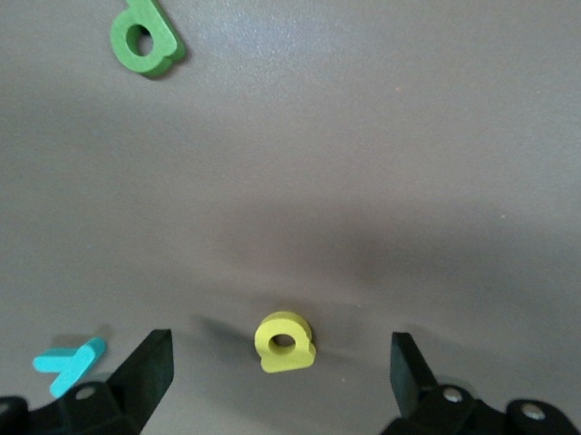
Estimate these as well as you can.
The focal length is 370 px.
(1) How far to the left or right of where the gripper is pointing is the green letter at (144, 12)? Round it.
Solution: 5 cm to the left
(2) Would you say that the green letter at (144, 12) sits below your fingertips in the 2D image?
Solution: no
